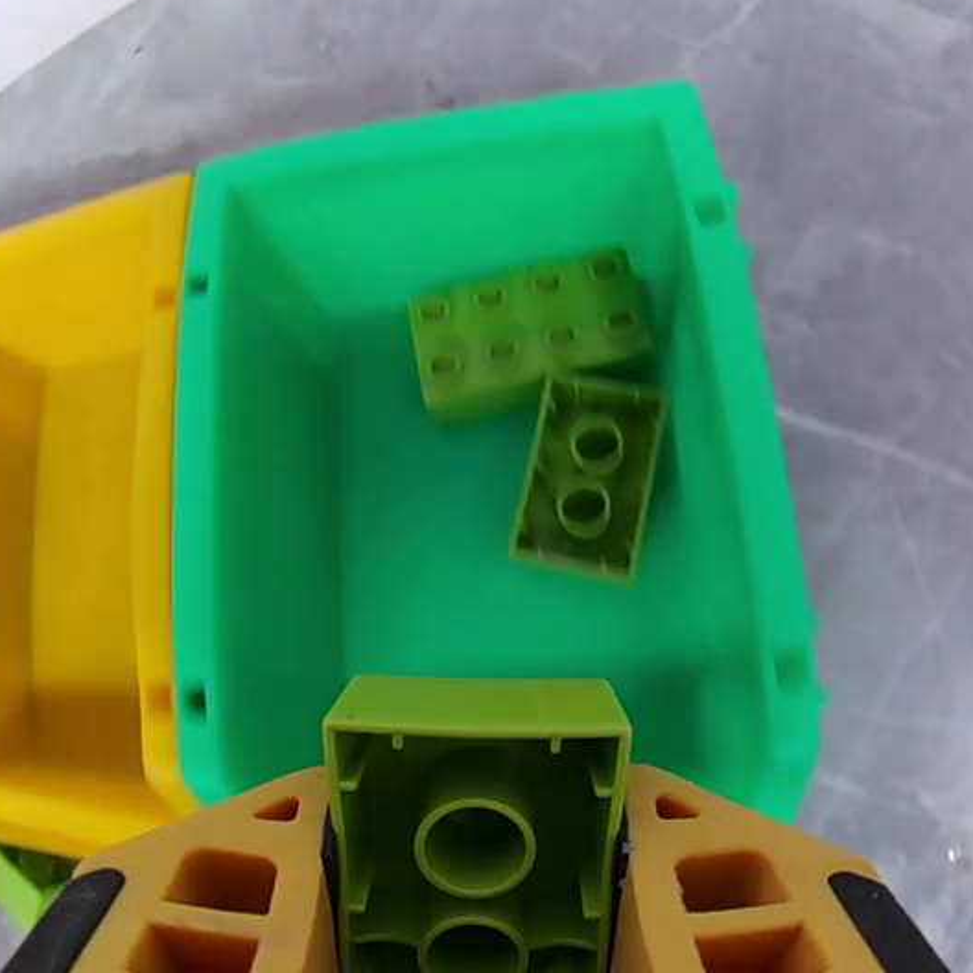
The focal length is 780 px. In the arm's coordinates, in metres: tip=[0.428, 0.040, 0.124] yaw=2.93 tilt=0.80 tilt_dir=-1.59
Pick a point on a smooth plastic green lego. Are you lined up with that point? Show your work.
Smooth plastic green lego: at (478, 791)
Where the gripper would land, going straight down: (485, 805)
Error right in the image ≈ 0.004 m
Error up in the image ≈ 0.007 m
Image right, in the arm's axes = (cos(yaw), sin(yaw)) = (cos(2.93), sin(2.93)) = (-0.978, 0.210)
Image up, in the arm's axes = (-sin(yaw), cos(yaw)) = (-0.210, -0.978)
Move = error right × image right + error up × image up = 0.004 × (-0.978, 0.210) + 0.007 × (-0.210, -0.978) = (-0.005, -0.006) m
Target = tip + move = (0.428, 0.040) + (-0.005, -0.006) = (0.423, 0.034) m
Length of the move = √((-0.005)² + (-0.006)²) = 0.008 m
Lined up (within 0.02 m)? 0.008 < 0.02, so yes
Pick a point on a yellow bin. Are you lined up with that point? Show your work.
Yellow bin: at (17, 476)
Where the gripper would land, going straight down: (485, 805)
Error right in the image ≈ -0.182 m
Error up in the image ≈ 0.073 m
Image right, in the arm's axes = (cos(yaw), sin(yaw)) = (cos(2.93), sin(2.93)) = (-0.978, 0.210)
Image up, in the arm's axes = (-sin(yaw), cos(yaw)) = (-0.210, -0.978)
Move = error right × image right + error up × image up = -0.182 × (-0.978, 0.210) + 0.073 × (-0.210, -0.978) = (0.163, -0.110) m
Target = tip + move = (0.428, 0.040) + (0.163, -0.110) = (0.591, -0.070) m
Length of the move = √(0.163² + (-0.110)²) = 0.197 m
Lined up (within 0.02 m)? 0.197 ≥ 0.02, so no
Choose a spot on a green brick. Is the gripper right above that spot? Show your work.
Green brick: at (590, 468)
Where the gripper would land, going straight down: (485, 805)
Error right in the image ≈ 0.011 m
Error up in the image ≈ 0.065 m
Image right, in the arm's axes = (cos(yaw), sin(yaw)) = (cos(2.93), sin(2.93)) = (-0.978, 0.210)
Image up, in the arm's axes = (-sin(yaw), cos(yaw)) = (-0.210, -0.978)
Move = error right × image right + error up × image up = 0.011 × (-0.978, 0.210) + 0.065 × (-0.210, -0.978) = (-0.024, -0.061) m
Target = tip + move = (0.428, 0.040) + (-0.024, -0.061) = (0.404, -0.021) m
Length of the move = √((-0.024)² + (-0.061)²) = 0.066 m
Lined up (within 0.02 m)? 0.066 ≥ 0.02, so no
